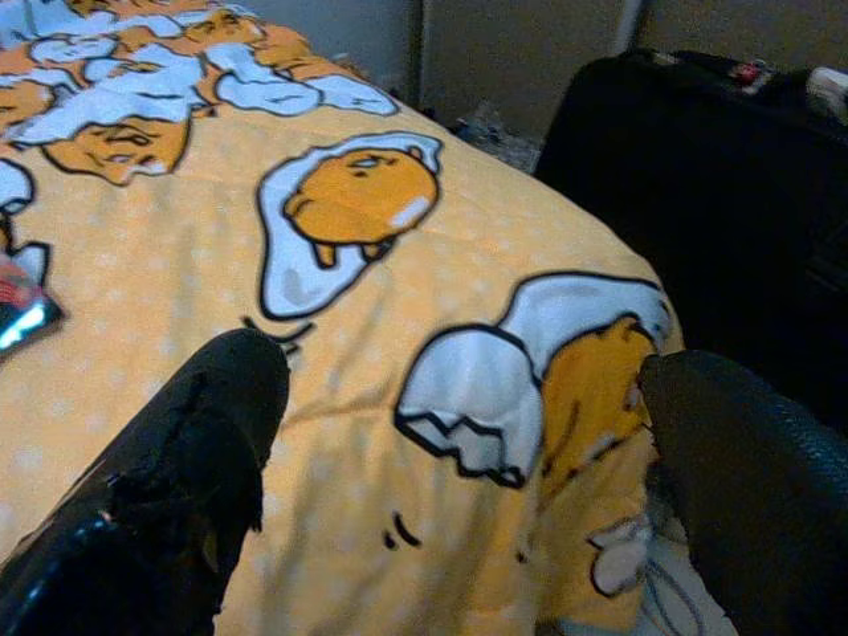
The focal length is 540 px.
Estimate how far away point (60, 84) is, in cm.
57.4
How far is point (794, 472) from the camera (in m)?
0.07
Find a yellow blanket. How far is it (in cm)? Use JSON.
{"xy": [204, 179], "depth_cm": 42.4}
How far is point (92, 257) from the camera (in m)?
0.35
